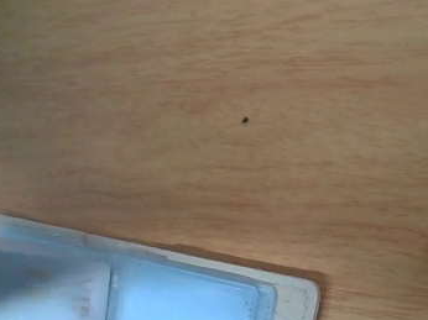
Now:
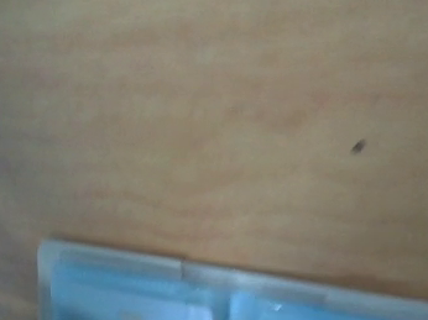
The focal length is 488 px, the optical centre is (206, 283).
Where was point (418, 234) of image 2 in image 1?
[283, 174]
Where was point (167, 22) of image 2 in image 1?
[117, 47]
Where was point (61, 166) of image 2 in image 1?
[39, 154]
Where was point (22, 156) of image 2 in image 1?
[9, 150]
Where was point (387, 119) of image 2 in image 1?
[259, 101]
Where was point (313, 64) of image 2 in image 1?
[213, 69]
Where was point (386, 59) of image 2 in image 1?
[256, 63]
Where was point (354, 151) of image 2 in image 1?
[240, 124]
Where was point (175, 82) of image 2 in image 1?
[122, 87]
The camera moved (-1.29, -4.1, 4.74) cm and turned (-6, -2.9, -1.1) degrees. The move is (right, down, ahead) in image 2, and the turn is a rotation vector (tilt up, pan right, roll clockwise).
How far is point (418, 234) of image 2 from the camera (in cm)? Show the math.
Same point in image 1: (283, 174)
Lens distortion: small
Without the rotation = (283, 174) rotated by (6, 2.9, 1.1) degrees = (314, 119)
Disparity in y = 119 - 234 = -115 px
Pixels from centre = 119 - 283 = -164 px
Depth = (focal length * move down - pixels from centre * move ahead) / disparity = (488 * (-4.1) - (-164) * 4.74) / (-115) = (-2000.8 - (-777.36)) / (-115) = -1223.44 / (-115) = 10.6 cm
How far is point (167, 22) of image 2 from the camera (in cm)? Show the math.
Same point in image 1: (117, 47)
Lens distortion: small
Without the rotation = (117, 47) rotated by (6, 2.9, 1.1) degrees = (143, -19)
Disparity in y = -19 - 22 = -41 px
Pixels from centre = -19 - 283 = -302 px
Depth = (focal length * move down - pixels from centre * move ahead) / disparity = (488 * (-4.1) - (-302) * 4.74) / (-41) = (-2000.8 - (-1431.48)) / (-41) = -569.32 / (-41) = 13.9 cm
